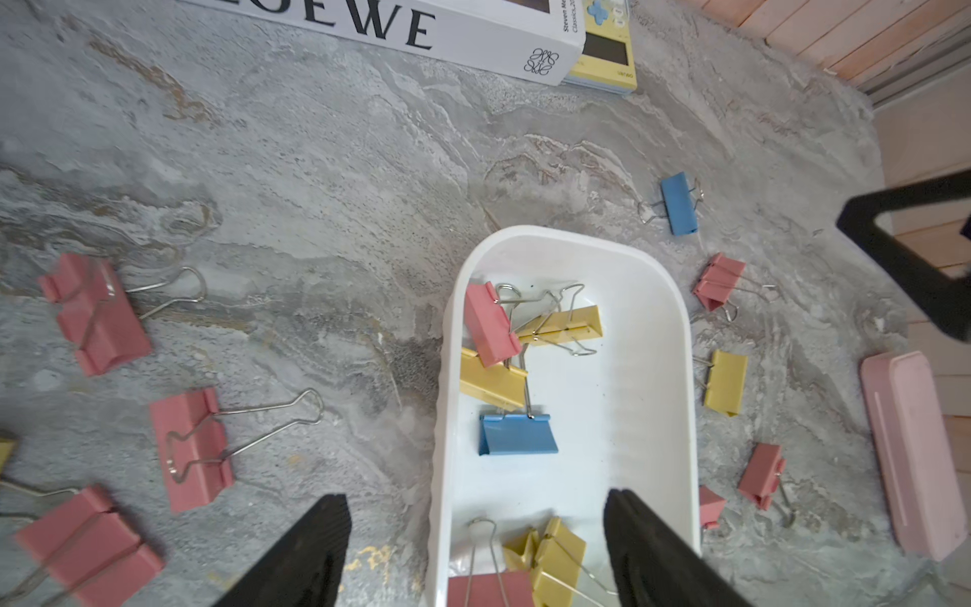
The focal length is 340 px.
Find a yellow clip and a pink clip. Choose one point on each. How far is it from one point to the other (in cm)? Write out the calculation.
Yellow clip: at (730, 365), depth: about 30.3 cm
Pink clip: at (89, 551), depth: about 15.3 cm
Gap across the image: about 40.4 cm
Depth gap = 30.3 - 15.3 = 15.0 cm
Distance = sqrt(gap across the image^2 + depth gap^2) = sqrt(40.4^2 + 15.0^2) = 43.1 cm
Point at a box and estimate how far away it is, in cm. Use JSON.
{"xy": [521, 39], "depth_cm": 24.2}
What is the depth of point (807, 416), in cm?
35.3
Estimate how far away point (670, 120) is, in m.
0.334
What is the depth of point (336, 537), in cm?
8.6
